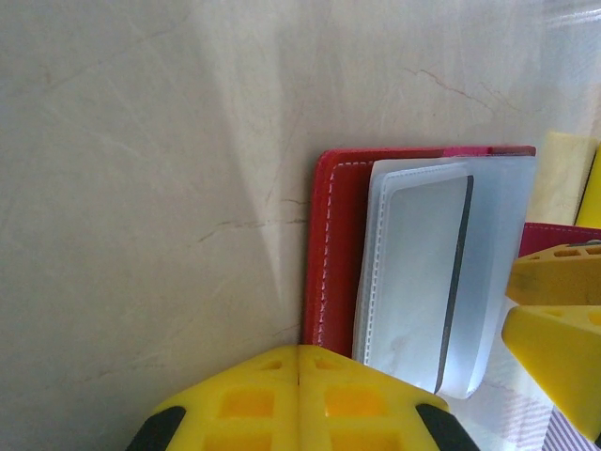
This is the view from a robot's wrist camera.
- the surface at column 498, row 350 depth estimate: 236 mm
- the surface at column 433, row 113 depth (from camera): 118 mm
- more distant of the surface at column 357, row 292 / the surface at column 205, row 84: The surface at column 357, row 292
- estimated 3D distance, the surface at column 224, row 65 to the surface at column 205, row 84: 5 mm
